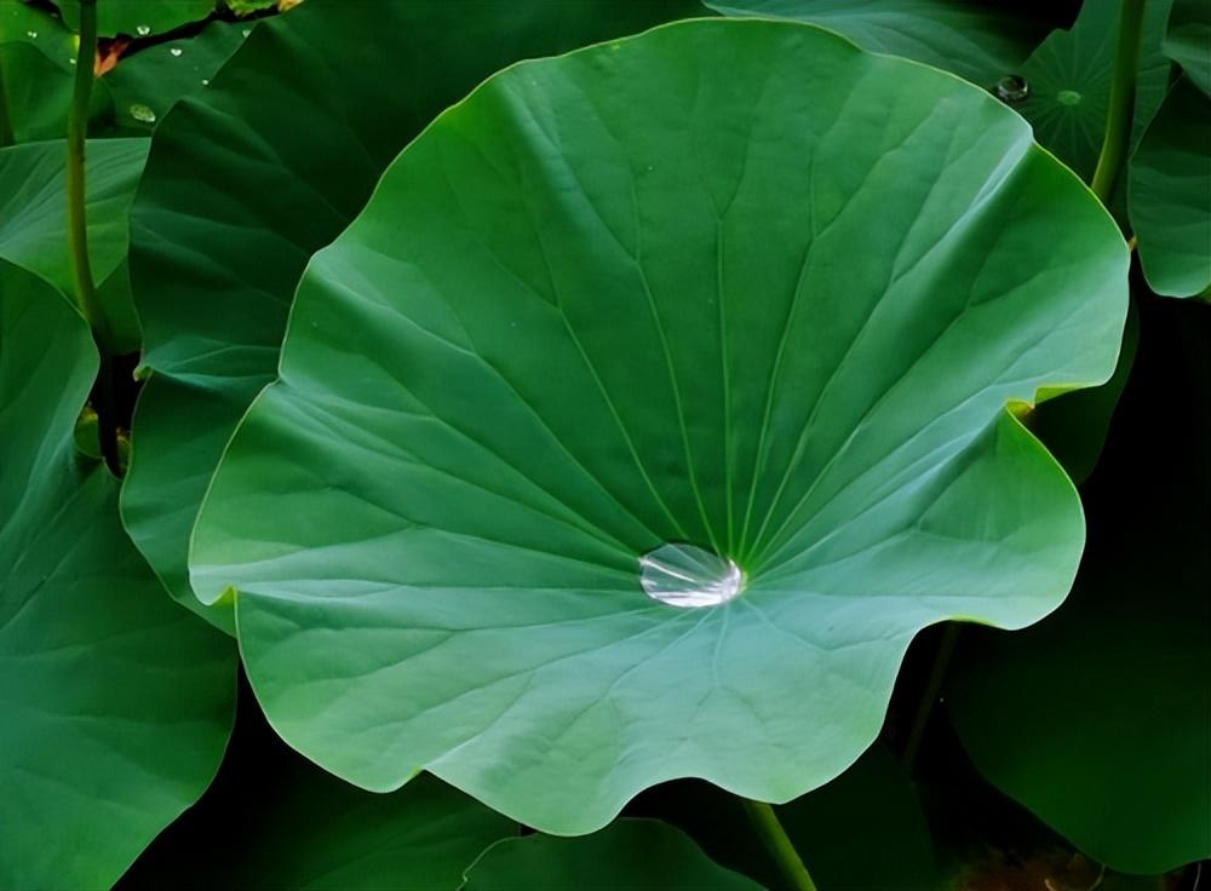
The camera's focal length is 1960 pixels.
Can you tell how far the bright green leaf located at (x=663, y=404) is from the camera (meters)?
Depth: 0.847 meters.
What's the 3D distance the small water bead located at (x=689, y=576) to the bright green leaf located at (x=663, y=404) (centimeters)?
Roughly 7.7 centimeters in a straight line.
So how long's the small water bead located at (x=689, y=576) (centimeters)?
Around 4.4 centimeters long.
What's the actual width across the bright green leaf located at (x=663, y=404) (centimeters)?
About 39.9 centimeters.
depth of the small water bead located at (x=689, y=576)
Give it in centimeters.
82.2 centimeters, roughly.
